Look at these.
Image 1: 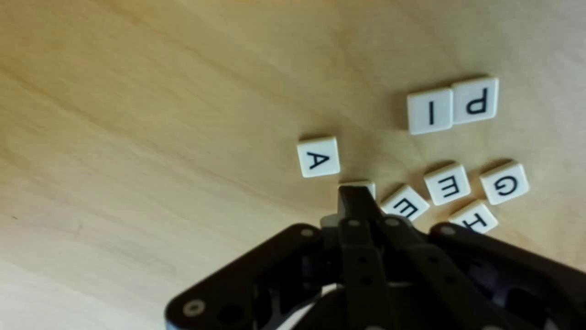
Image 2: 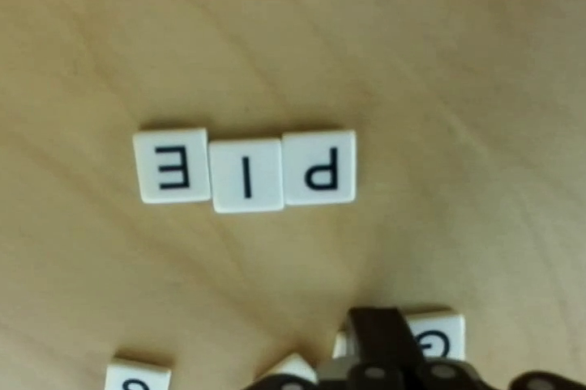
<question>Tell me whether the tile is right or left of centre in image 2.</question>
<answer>Left</answer>
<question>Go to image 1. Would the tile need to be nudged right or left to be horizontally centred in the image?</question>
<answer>Left</answer>
